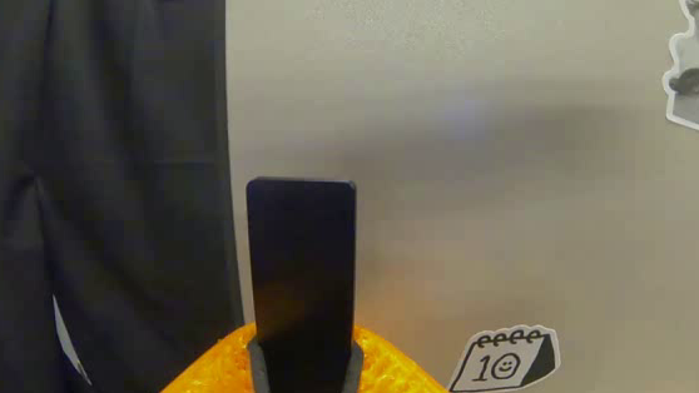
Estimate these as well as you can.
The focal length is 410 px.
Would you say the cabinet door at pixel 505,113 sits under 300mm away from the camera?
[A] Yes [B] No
[A] Yes
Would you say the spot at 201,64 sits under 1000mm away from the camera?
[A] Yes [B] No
[A] Yes
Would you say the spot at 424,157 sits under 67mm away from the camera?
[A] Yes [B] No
[B] No
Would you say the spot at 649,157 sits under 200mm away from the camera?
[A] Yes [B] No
[A] Yes
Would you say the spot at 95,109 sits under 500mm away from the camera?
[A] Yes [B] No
[B] No
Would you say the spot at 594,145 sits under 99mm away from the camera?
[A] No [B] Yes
[A] No
